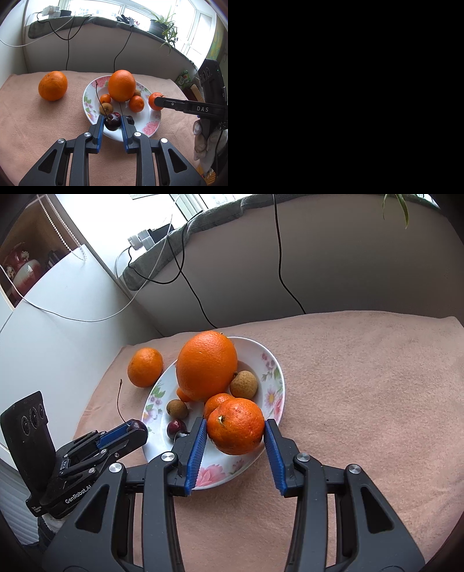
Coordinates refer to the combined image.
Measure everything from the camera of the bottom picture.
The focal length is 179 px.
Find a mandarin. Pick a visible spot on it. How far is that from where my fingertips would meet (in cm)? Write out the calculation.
Where the fingertips would meet: at (234, 426), depth ≈ 12.9 cm
Mandarin: at (236, 425), depth ≈ 10.4 cm
Forward = object depth - fingertip depth = 10.4 - 12.9 = -2.5 cm
Right of the fingertips ≈ 0.1 cm
Down from the fingertips ≈ -0.8 cm
Straight-line distance = sqrt(forward^2 + right^2 + down^2) = sqrt((-2.5)^2 + 0.1^2 + (-0.8)^2) = 2.6 cm
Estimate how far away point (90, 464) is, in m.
0.10
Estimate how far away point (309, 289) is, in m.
0.31
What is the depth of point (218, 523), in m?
0.12
